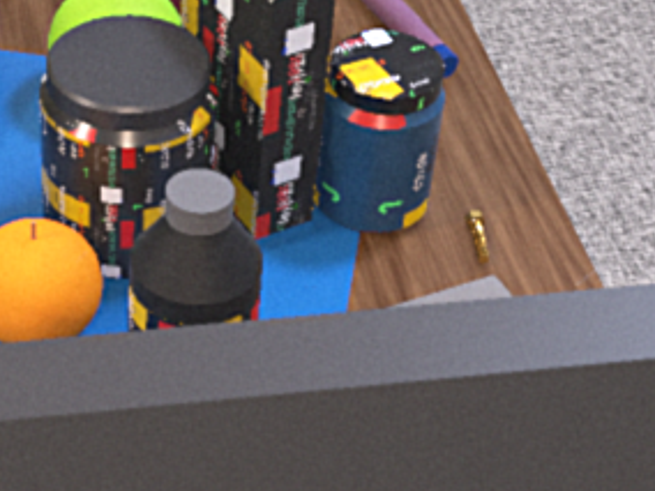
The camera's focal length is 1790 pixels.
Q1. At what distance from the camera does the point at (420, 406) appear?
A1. 34.5 centimeters

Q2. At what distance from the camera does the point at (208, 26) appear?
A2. 92.7 centimeters

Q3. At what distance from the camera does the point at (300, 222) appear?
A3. 97.1 centimeters

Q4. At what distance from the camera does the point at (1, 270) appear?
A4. 84.5 centimeters

